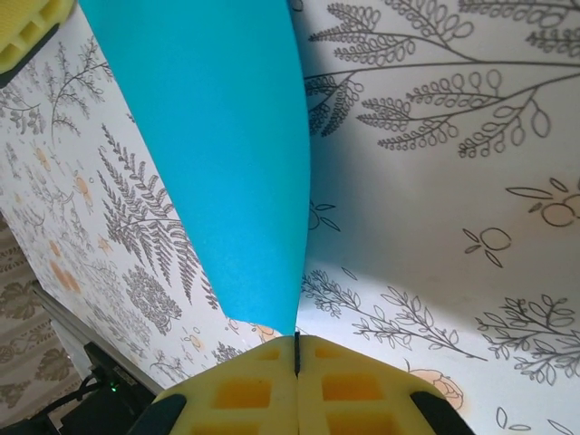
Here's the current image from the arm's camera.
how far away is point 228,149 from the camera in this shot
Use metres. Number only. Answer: 0.112
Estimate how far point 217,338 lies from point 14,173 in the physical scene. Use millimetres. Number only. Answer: 276
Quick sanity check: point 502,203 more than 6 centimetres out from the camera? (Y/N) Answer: Y
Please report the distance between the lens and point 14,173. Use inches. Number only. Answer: 12.8
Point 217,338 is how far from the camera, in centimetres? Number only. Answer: 19.3
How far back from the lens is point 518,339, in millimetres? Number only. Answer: 84
